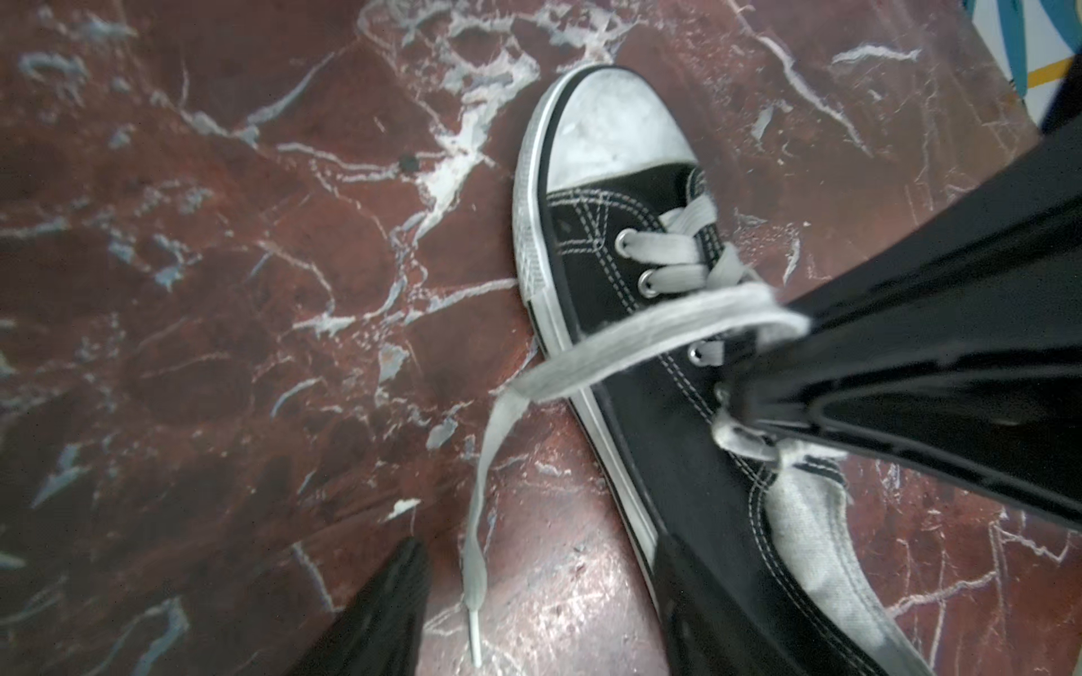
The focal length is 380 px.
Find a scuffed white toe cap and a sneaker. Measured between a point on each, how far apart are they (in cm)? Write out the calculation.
Scuffed white toe cap: at (617, 132), depth ≈ 14.8 cm
Sneaker: at (640, 294), depth ≈ 14.9 cm
Offset across the image ≈ 6.0 cm
Depth offset = 14.9 - 14.8 = 0.1 cm
Total distance = √(offset across the image² + depth offset²) = √(6.0² + 0.1²) = 6.0 cm
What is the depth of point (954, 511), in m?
0.221
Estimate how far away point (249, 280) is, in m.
0.133
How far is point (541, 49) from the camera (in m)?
0.197
